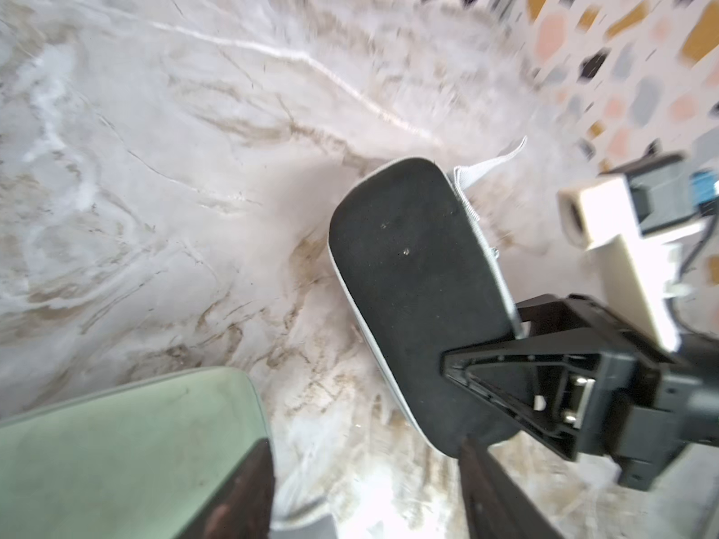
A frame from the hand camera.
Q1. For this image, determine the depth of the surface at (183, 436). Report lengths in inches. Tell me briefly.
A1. It's about 6.0in away.

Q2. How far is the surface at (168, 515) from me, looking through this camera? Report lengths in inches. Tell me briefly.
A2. It's roughly 5.5in from the lens.

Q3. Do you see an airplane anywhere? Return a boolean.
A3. false

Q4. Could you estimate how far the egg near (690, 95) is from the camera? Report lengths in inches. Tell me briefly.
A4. I'd need a view that shows the egg, and this one doesn't.

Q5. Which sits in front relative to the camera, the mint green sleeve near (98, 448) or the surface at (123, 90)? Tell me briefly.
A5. That's the mint green sleeve near (98, 448).

